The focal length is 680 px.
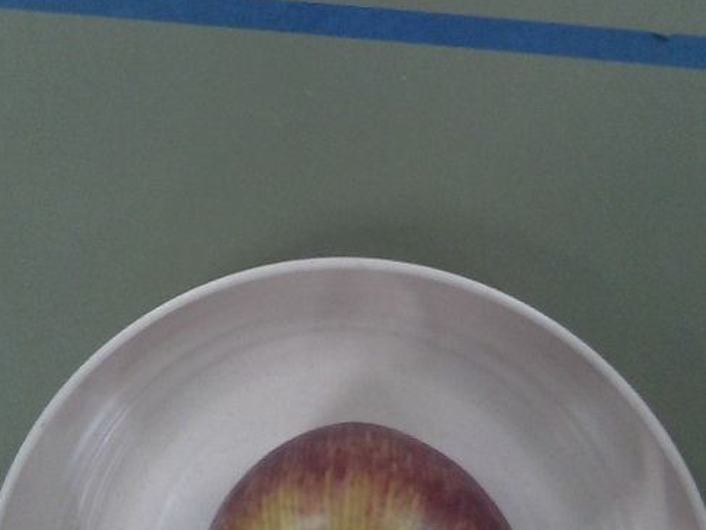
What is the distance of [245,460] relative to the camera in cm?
20.3

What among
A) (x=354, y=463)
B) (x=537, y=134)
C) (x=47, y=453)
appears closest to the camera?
(x=354, y=463)

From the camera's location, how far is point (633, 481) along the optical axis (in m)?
0.187

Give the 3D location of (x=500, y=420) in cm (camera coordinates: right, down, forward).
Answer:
(4.3, 4.5, 19.8)

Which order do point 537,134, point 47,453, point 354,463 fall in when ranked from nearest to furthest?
1. point 354,463
2. point 47,453
3. point 537,134

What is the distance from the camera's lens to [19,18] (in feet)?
0.691

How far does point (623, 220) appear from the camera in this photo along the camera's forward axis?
0.209m

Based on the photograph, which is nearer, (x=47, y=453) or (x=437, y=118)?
(x=47, y=453)

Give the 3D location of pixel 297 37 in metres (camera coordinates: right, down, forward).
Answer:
(-0.017, -0.071, 0.210)

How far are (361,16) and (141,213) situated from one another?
0.092 meters

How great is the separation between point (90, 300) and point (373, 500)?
0.389 ft

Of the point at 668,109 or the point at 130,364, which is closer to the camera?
the point at 130,364

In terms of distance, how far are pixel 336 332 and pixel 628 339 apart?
0.088m

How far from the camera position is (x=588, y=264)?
8.22 inches

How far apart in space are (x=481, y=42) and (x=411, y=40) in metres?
0.021

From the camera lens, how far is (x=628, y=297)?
209mm

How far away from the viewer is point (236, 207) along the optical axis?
209mm

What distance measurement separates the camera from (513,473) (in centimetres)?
20.0

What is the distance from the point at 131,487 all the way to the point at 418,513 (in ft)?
0.343

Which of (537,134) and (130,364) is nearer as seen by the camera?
(130,364)

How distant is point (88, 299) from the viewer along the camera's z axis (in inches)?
8.23

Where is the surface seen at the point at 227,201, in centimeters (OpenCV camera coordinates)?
(-3.9, -2.0, 20.9)

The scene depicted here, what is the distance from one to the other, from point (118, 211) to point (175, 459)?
3.10 inches
